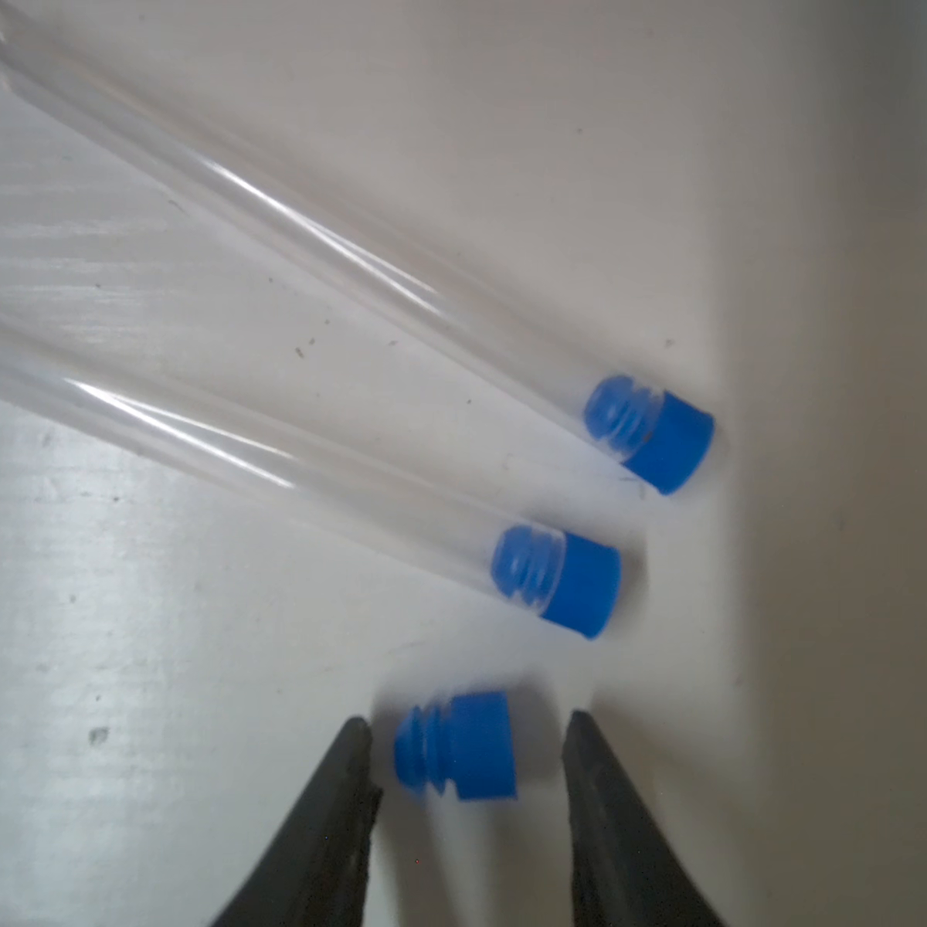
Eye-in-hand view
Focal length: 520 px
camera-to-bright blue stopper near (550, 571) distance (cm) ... 9
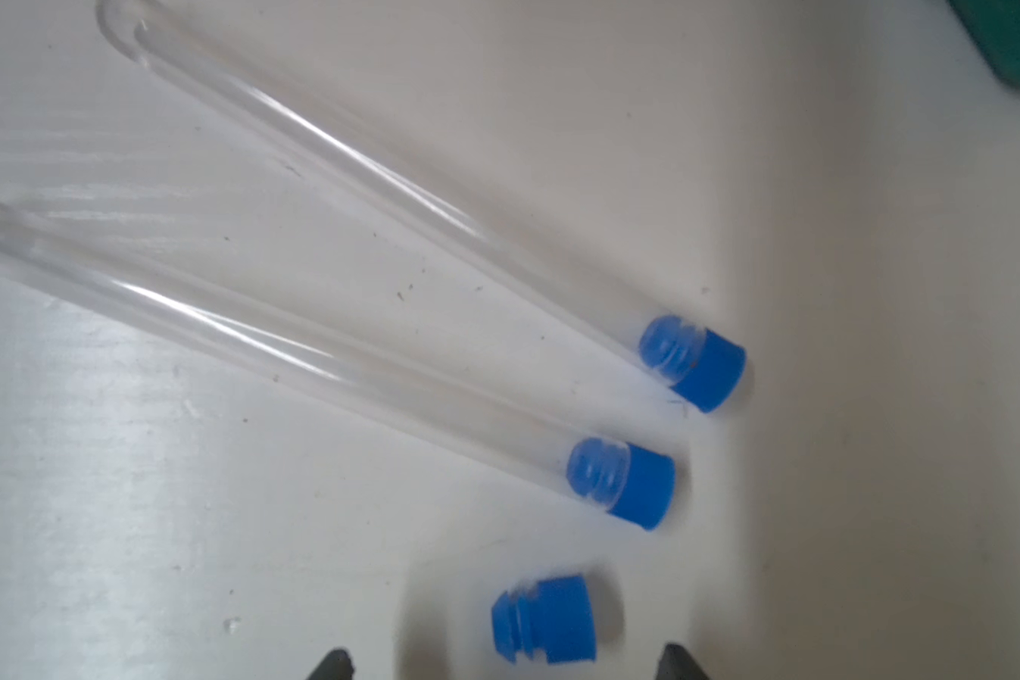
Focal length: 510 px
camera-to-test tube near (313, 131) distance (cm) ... 12
